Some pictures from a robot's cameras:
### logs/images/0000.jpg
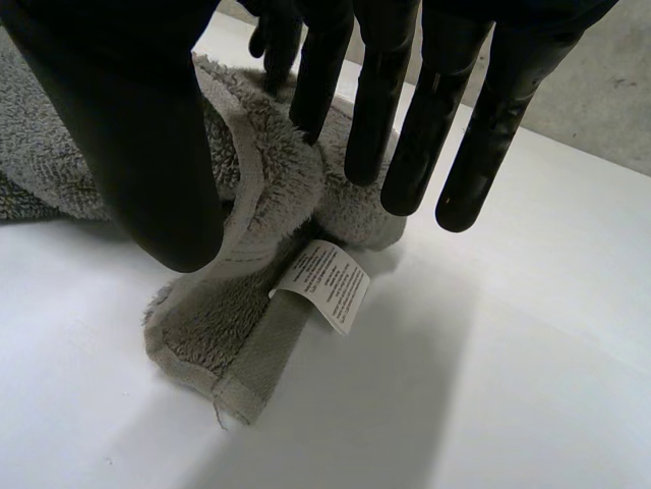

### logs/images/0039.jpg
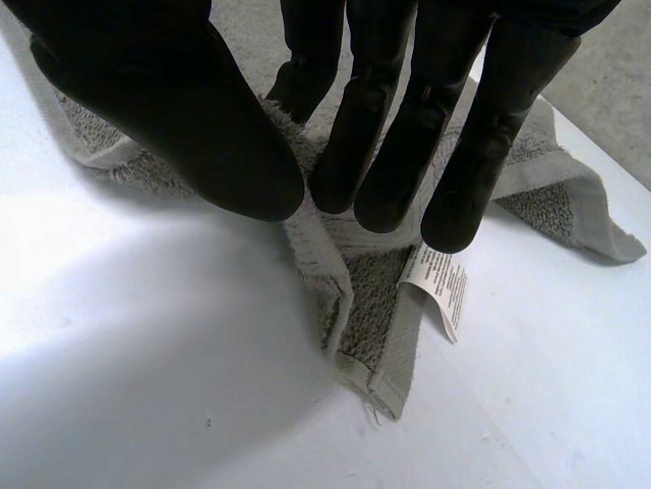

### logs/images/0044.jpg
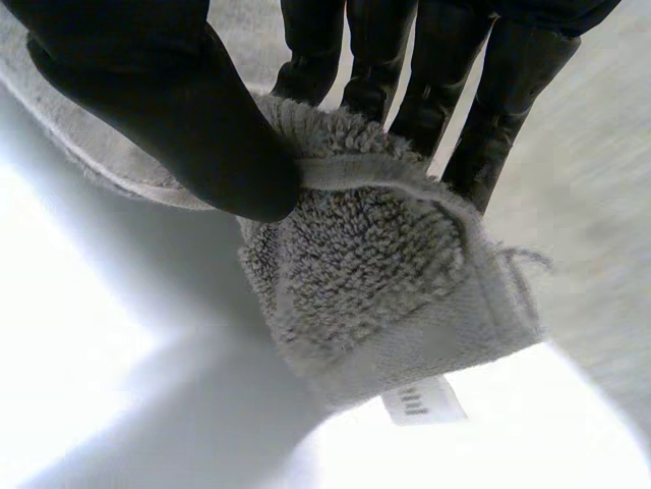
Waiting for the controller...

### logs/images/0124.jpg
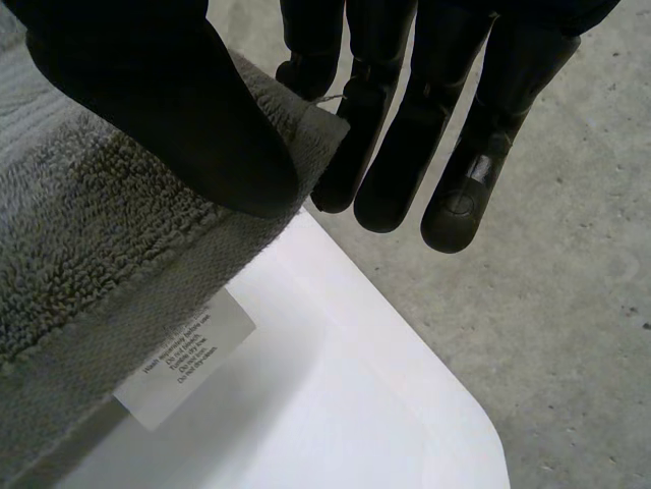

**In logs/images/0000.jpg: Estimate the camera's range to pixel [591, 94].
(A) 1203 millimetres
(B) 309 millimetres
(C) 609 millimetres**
C

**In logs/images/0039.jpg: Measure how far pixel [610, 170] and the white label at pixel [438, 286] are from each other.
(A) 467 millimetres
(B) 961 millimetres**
A

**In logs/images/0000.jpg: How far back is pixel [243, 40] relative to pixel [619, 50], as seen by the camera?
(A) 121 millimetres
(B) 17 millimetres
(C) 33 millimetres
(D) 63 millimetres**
A

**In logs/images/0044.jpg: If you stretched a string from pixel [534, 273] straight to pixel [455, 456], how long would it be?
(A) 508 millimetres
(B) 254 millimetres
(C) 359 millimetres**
C

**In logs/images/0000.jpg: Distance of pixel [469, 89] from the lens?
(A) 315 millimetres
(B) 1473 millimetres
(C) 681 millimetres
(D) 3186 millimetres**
C

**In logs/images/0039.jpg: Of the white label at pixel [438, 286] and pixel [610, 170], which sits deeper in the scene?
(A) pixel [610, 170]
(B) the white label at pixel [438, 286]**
A

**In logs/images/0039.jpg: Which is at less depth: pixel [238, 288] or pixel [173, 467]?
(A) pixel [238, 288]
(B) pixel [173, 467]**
B

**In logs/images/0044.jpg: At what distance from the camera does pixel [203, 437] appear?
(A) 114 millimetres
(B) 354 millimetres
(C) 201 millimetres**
C

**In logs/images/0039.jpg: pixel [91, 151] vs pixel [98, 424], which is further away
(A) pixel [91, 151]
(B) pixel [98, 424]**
A

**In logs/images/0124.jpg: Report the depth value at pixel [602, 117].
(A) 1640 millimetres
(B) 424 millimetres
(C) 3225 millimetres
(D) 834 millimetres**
B

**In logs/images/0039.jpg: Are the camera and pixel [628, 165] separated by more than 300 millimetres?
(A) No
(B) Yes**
B

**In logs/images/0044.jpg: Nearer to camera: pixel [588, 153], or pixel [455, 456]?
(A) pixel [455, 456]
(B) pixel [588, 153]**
A

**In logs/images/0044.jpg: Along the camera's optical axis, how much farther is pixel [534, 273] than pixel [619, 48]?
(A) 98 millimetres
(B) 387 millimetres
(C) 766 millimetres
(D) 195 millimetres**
A

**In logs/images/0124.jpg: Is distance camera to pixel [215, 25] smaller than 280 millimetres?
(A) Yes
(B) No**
B

